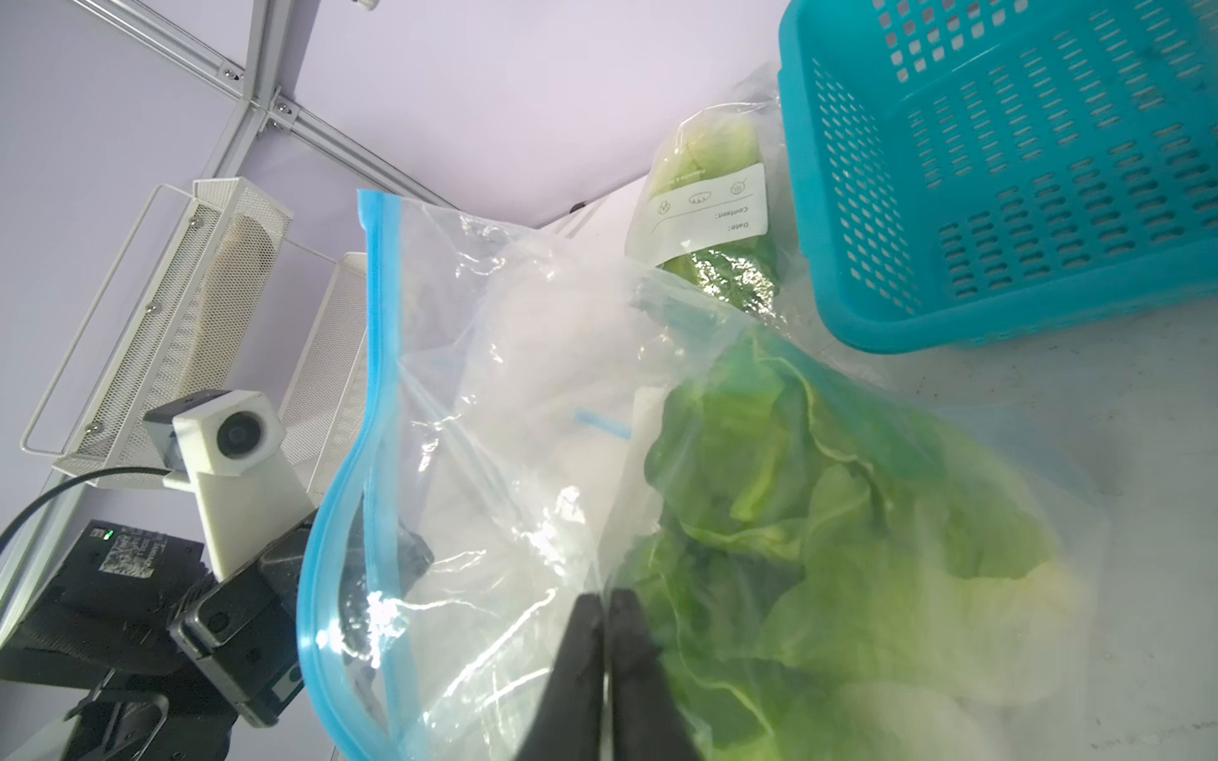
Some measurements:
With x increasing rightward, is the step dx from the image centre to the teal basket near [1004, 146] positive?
Yes.
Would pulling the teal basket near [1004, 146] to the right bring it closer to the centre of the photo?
No.
